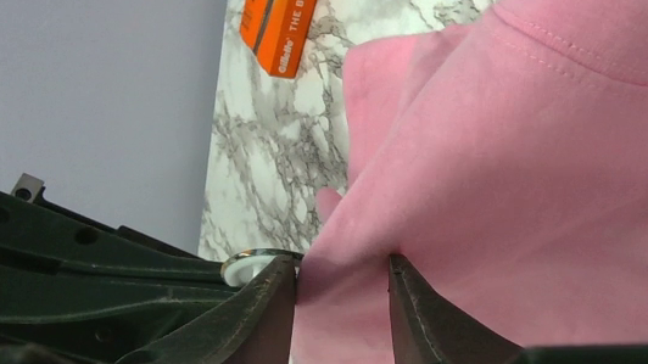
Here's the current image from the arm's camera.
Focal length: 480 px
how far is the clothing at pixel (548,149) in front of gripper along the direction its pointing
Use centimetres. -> around 3.1 cm
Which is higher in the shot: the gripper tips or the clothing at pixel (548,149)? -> the clothing at pixel (548,149)
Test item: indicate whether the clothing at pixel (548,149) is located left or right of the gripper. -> right
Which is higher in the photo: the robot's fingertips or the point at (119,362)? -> the robot's fingertips
